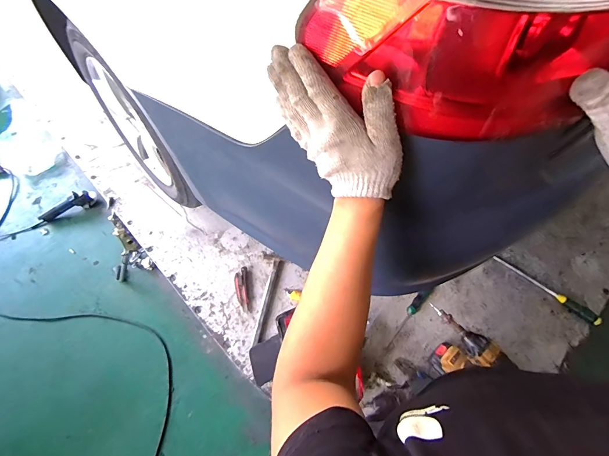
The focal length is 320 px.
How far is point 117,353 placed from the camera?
4.942ft

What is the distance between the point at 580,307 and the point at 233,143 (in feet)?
3.827

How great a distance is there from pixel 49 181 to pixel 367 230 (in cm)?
230.5

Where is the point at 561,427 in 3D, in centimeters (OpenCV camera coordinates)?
(17.8, 13.9, 22.5)

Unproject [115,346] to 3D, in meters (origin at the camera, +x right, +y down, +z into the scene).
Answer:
(-0.884, 0.554, 1.515)

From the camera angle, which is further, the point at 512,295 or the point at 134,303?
the point at 134,303

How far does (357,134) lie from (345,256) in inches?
5.20

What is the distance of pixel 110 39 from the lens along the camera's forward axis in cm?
65.4

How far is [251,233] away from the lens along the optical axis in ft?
2.598

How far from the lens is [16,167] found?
200.4 centimetres

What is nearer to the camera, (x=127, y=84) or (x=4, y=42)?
(x=127, y=84)

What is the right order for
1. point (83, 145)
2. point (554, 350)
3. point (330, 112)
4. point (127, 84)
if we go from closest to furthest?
point (330, 112)
point (127, 84)
point (554, 350)
point (83, 145)

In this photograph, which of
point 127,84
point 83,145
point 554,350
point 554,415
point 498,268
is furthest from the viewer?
point 83,145

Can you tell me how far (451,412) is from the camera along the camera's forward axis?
263 mm

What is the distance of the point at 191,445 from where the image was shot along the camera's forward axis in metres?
1.333

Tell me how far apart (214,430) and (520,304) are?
130.2 cm

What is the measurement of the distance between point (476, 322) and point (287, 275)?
0.619 metres

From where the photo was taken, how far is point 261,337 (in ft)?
3.247

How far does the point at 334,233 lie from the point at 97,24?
2.216ft

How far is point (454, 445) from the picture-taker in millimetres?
222

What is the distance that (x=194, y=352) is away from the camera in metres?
1.473

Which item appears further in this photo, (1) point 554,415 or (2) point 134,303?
(2) point 134,303

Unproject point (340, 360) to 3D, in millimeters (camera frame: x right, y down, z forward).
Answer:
(41, 151, 367)
